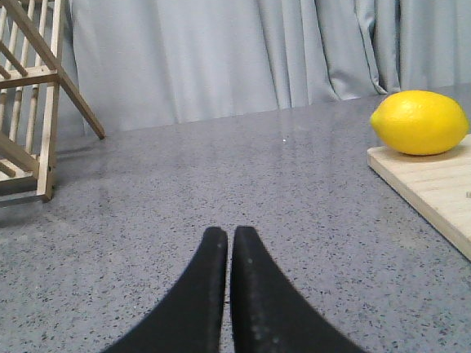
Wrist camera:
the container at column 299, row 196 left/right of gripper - Not visible
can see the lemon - Yes
